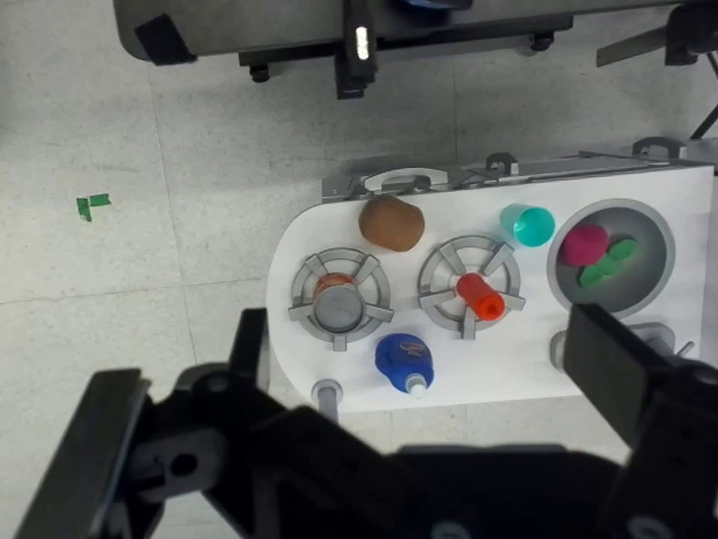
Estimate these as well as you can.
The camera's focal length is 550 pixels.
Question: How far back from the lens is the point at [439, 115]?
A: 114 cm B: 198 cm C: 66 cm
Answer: A: 114 cm

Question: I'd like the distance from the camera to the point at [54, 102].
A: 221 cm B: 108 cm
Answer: B: 108 cm

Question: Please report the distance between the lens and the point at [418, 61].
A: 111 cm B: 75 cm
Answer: A: 111 cm

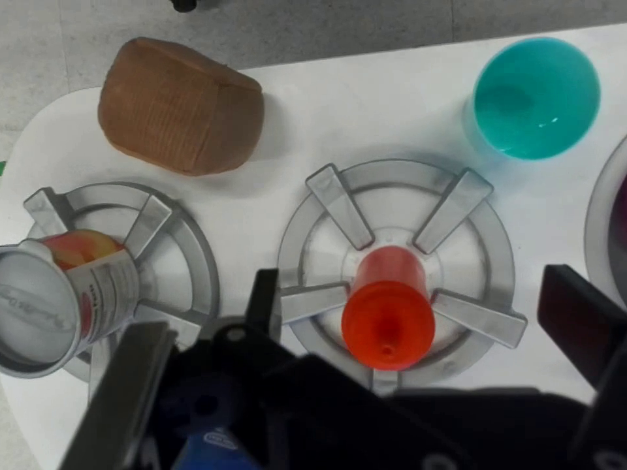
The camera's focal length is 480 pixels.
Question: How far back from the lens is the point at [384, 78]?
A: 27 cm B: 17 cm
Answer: A: 27 cm

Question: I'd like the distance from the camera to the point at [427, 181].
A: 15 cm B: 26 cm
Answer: B: 26 cm

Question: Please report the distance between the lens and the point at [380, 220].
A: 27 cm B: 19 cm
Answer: A: 27 cm

